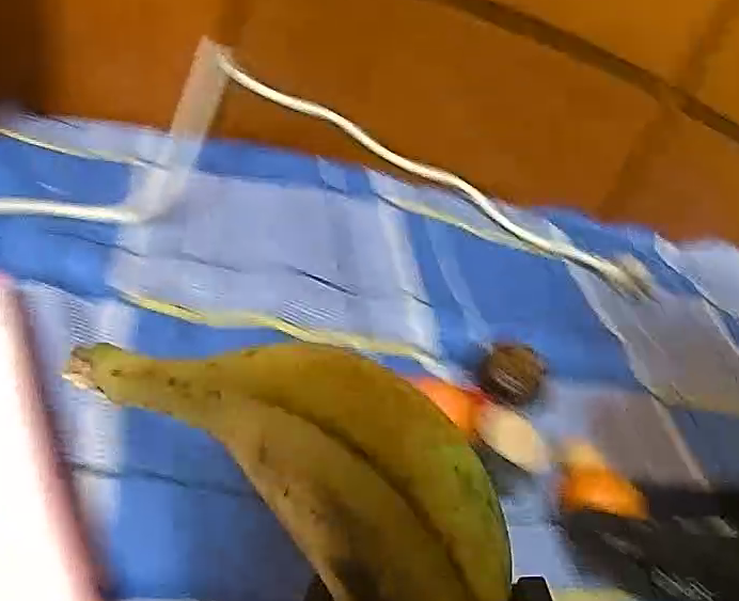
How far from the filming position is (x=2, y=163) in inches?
14.32

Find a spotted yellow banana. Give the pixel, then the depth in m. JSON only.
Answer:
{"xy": [366, 489], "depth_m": 0.094}

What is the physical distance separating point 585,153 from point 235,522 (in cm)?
48.4

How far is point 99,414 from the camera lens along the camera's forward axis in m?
0.244

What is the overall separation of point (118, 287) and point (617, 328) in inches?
13.96

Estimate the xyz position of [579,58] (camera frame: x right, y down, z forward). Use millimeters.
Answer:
(174, -215, 521)

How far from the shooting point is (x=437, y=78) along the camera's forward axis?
51.6cm

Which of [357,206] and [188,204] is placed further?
[357,206]

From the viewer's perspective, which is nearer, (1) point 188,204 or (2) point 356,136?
(1) point 188,204

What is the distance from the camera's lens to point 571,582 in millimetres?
267

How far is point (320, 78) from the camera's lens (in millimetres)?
498

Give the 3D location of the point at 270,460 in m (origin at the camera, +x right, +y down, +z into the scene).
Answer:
(-0.015, 0.024, 0.097)

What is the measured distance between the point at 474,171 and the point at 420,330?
9.61 inches

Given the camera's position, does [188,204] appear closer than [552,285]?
Yes

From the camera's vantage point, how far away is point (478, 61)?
1.677 feet

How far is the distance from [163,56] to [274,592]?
15.69 inches

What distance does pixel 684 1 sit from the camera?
19.36 inches

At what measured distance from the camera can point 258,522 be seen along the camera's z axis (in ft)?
0.779
